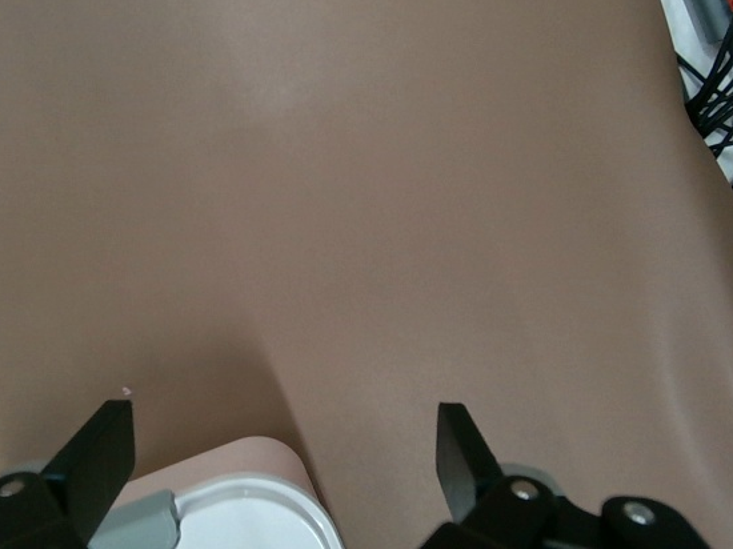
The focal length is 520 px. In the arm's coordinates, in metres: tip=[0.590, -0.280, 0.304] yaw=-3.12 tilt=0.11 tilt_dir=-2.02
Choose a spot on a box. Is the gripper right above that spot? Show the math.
Box: at (237, 501)
Spot straight below the gripper: (290, 305)
Offset right in the picture ≈ -0.033 m
Offset up in the picture ≈ -0.100 m
Picture right, in the arm's axes = (cos(yaw), sin(yaw)) = (cos(-3.12), sin(-3.12)) = (-1.000, -0.022)
Picture up, in the arm's axes = (-sin(yaw), cos(yaw)) = (0.022, -1.000)
Move = offset right × picture right + offset up × picture up = -0.033 × (-1.000, -0.022) + (-0.100) × (0.022, -1.000) = (0.031, 0.101) m
Target = tip + move = (0.590, -0.280) + (0.031, 0.101) = (0.621, -0.179) m
Length of the move = √(0.031² + 0.101²) = 0.106 m
Lined up (within 0.02 m)? 0.106 ≥ 0.02, so no
